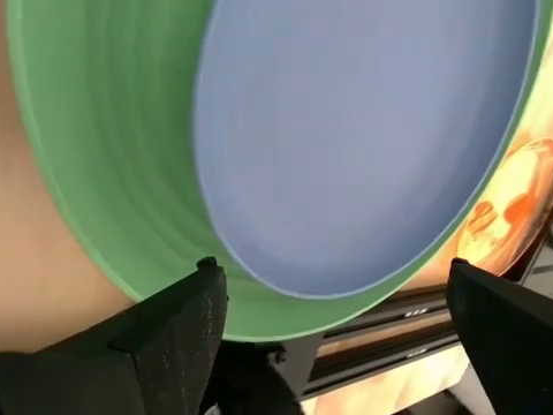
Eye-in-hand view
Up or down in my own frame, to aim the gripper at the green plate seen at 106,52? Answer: up
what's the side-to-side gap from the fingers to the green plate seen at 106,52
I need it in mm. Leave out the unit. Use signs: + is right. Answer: -80
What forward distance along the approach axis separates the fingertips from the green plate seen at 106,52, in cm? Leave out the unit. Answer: 4.4
